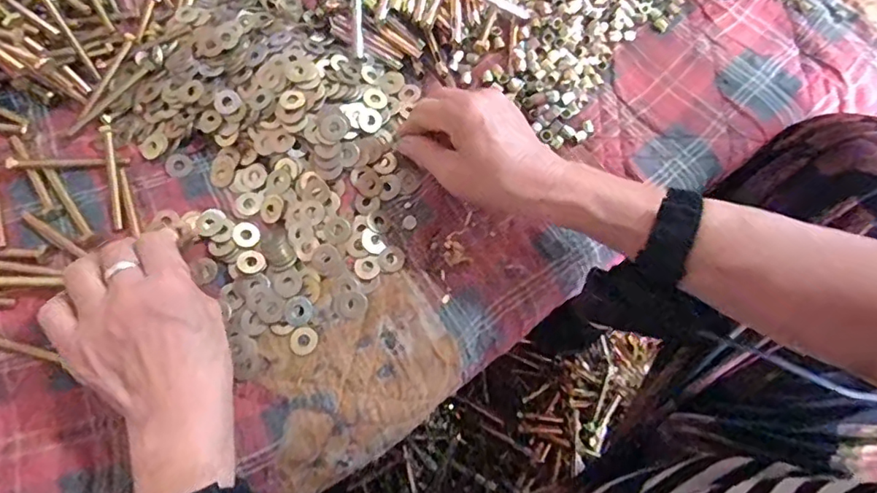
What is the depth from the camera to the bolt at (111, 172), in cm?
41.1
